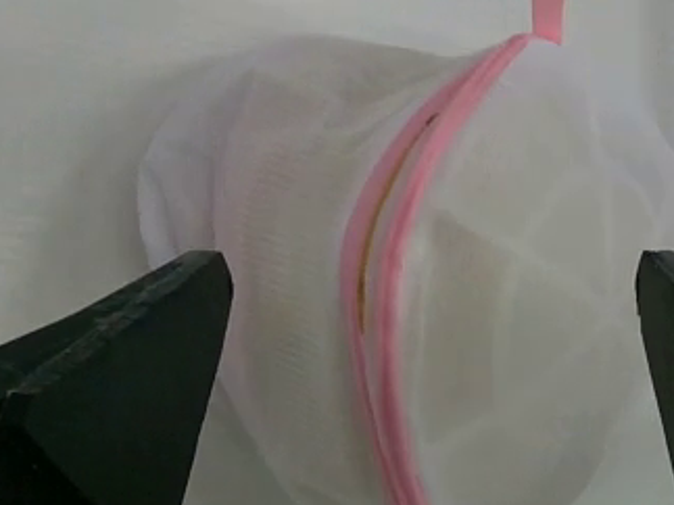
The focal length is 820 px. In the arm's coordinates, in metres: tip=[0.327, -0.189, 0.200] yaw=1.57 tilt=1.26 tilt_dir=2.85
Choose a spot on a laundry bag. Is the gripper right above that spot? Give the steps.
Laundry bag: at (412, 207)
Where the gripper would land: (88, 317)
Error right in the picture ≈ 0.017 m
Error up in the picture ≈ 0.015 m
Picture right, in the arm's axes = (cos(yaw), sin(yaw)) = (cos(1.57), sin(1.57)) = (0.001, 1.000)
Picture up, in the arm's axes = (-sin(yaw), cos(yaw)) = (-1.000, 0.001)
Move = error right × picture right + error up × picture up = 0.017 × (0.001, 1.000) + 0.015 × (-1.000, 0.001) = (-0.015, 0.017) m
Goal = tip + move = (0.327, -0.189) + (-0.015, 0.017) = (0.312, -0.172) m
Distance to move = √((-0.015)² + 0.017²) = 0.023 m
Lined up (within 0.02 m)? 0.023 ≥ 0.02, so no
